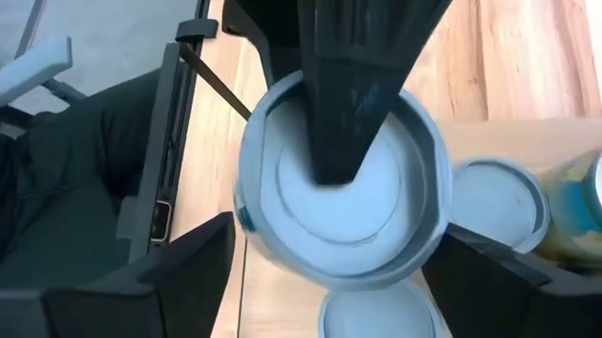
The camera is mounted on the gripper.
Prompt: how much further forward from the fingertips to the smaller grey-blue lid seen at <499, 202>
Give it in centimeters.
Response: 8.2 centimeters

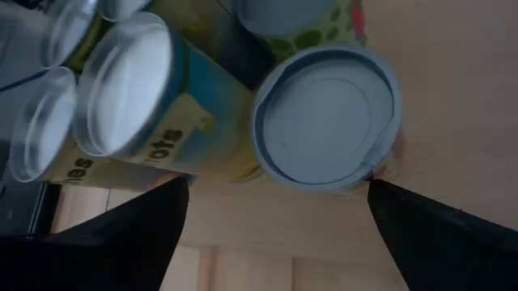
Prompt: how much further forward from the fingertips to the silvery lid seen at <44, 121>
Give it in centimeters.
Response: 4.7 centimeters

